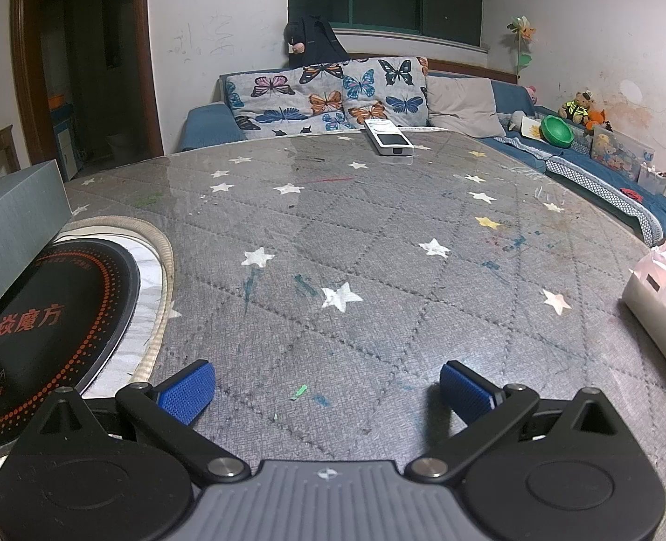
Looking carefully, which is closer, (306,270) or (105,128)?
(306,270)

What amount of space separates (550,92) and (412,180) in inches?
116.21

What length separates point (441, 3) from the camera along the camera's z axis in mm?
2444

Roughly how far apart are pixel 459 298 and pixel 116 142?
355.8 centimetres

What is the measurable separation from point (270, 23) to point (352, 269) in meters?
2.04

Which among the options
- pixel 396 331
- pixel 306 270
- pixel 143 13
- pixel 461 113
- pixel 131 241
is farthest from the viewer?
pixel 461 113

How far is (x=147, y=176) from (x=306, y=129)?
1.41 metres

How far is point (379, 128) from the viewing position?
0.50 m

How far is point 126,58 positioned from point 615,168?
15.497 ft

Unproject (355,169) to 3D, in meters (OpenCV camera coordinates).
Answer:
(0.025, -0.115, 0.385)

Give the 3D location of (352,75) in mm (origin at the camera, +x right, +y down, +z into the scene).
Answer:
(111, -1078, 1717)

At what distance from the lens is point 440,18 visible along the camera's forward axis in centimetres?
253.4

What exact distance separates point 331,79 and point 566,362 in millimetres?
1880

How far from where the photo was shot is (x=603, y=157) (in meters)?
1.79

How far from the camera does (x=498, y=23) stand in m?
2.43

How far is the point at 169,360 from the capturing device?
161mm

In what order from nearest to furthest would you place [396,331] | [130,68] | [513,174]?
[396,331] → [513,174] → [130,68]

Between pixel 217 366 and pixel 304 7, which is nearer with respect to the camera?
pixel 217 366

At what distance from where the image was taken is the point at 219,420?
0.14 metres

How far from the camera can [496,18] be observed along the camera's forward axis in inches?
95.48

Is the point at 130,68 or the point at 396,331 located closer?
the point at 396,331

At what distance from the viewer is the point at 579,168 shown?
1.66 metres

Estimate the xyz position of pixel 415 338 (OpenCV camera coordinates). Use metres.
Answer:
(0.043, 0.035, 0.177)
